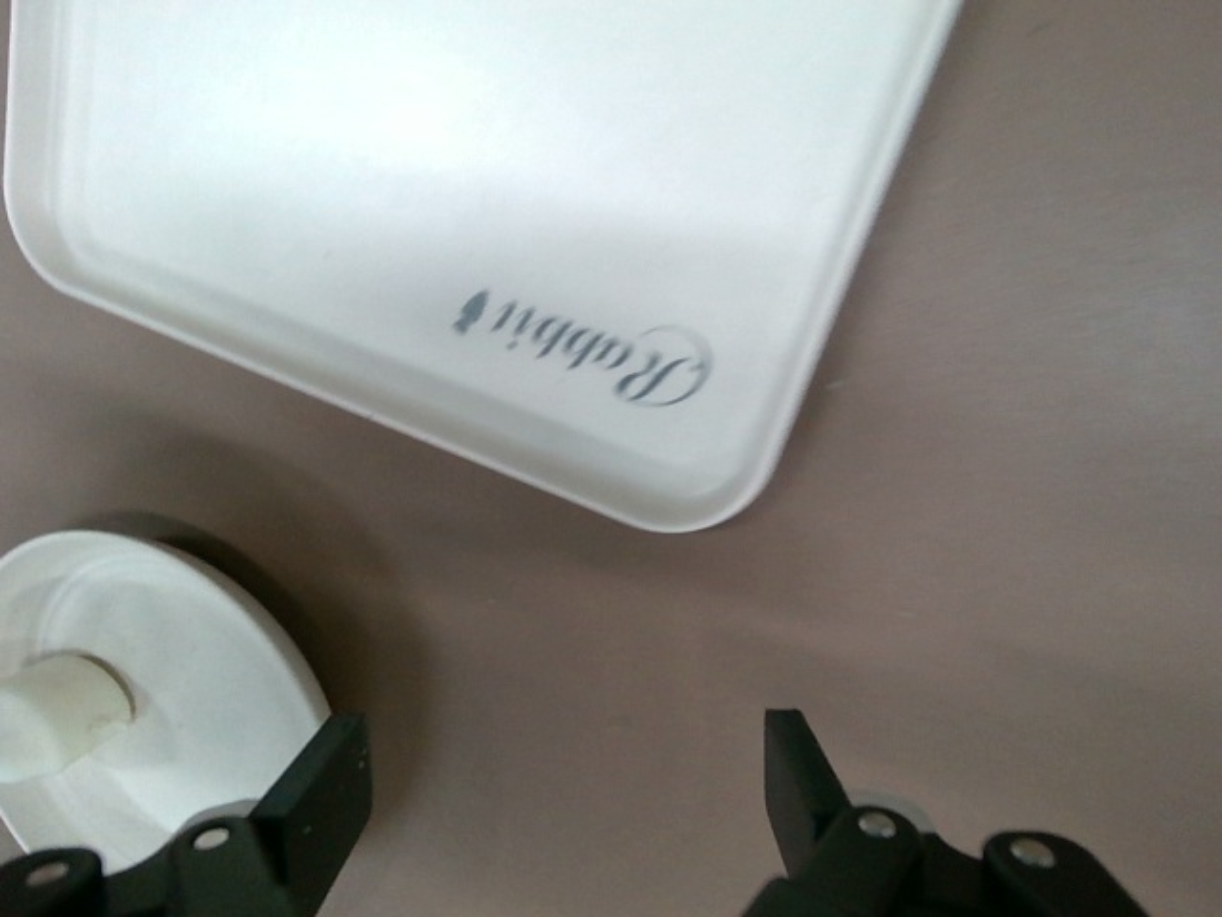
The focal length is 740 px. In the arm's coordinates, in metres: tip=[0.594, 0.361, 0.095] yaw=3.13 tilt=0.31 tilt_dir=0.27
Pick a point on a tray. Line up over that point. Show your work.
Tray: at (382, 230)
Going straight down, the gripper lands at: (665, 579)
Error right in the image ~ -0.100 m
Error up in the image ~ 0.120 m
Image right, in the arm's axes = (cos(yaw), sin(yaw)) = (cos(3.13), sin(3.13)) = (-1.000, 0.012)
Image up, in the arm's axes = (-sin(yaw), cos(yaw)) = (-0.012, -1.000)
Move = error right * image right + error up * image up = -0.100 * (-1.000, 0.012) + 0.120 * (-0.012, -1.000) = (0.099, -0.121) m
Goal = tip + move = (0.594, 0.361) + (0.099, -0.121) = (0.693, 0.240) m
Distance to move = sqrt(0.099**2 + (-0.121)**2) = 0.156 m
Lined up already (within 0.02 m)? 0.156 >= 0.02, so no
